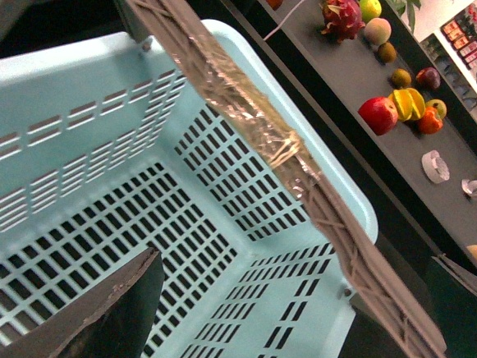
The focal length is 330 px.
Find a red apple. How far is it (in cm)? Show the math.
Location: (378, 111)
Opposite edges: (369, 99), (392, 128)
Span in pixels = sqrt((392 - 369)^2 + (128 - 99)^2) = 37 px
Physical span ≈ 9.5 cm
Depth = focal length * physical span / span in pixels = 330 * 9.5 / 37 = 84.7 cm
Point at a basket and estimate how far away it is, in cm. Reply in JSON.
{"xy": [119, 164], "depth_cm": 41.7}
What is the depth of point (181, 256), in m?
0.429
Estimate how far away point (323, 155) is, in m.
0.363
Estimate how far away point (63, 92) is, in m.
0.225
